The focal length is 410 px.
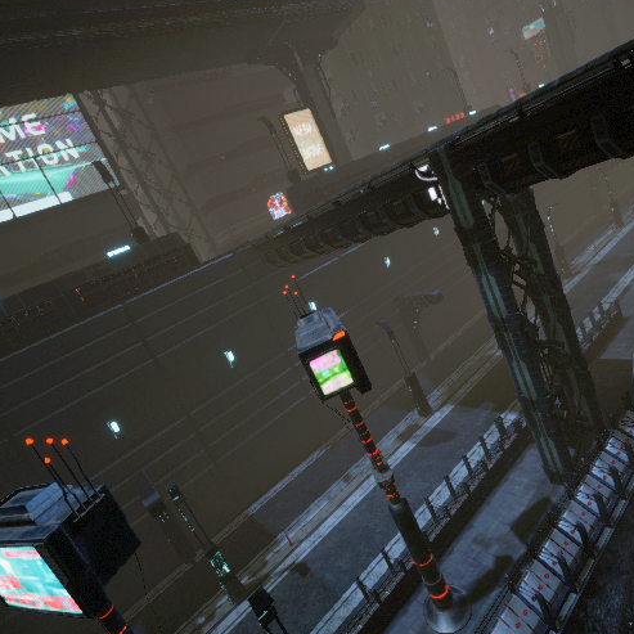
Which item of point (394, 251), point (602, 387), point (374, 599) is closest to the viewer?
point (374, 599)

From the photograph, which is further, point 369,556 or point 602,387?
point 602,387

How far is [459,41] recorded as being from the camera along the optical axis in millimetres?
73099

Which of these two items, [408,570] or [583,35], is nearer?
[408,570]

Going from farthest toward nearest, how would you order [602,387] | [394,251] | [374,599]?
1. [394,251]
2. [602,387]
3. [374,599]

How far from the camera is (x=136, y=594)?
1859 centimetres

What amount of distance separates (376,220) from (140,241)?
1347 cm

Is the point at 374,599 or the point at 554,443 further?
the point at 554,443

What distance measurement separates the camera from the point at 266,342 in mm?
22458

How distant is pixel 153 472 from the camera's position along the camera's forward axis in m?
19.0

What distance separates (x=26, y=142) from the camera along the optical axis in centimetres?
2588

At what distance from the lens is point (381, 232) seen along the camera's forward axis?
15302 millimetres

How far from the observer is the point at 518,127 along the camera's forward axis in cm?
910

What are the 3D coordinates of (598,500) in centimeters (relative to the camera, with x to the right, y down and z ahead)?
(821, 535, 1172)

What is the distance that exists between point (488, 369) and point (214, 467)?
51.7 feet

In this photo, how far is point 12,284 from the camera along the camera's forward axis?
26.5m

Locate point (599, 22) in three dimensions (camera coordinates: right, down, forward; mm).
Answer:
(48166, -49971, 68321)

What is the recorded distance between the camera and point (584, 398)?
14.7 metres

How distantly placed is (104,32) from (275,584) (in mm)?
25269

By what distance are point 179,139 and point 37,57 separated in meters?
12.6

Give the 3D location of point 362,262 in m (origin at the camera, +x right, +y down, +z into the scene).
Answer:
(2.93, -3.43, 26.17)

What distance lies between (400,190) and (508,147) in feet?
11.7

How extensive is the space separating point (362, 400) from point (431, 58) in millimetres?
40051
